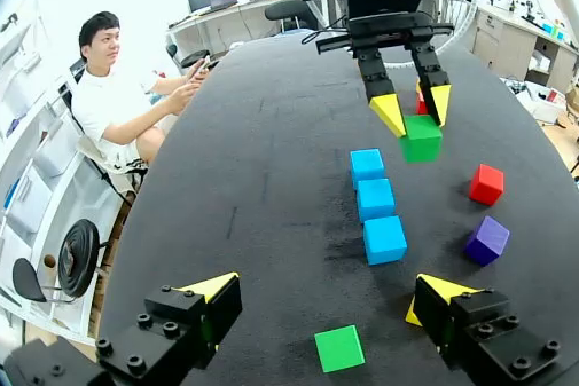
Side to side, the width of the blue block at (385, 242) is about 33 millimetres.
In the depth comparison of the purple cube at (487, 242) and the green cube at (339, 345), the closer one is the green cube.
The red block at (487, 184) is at a depth of 209 millimetres.
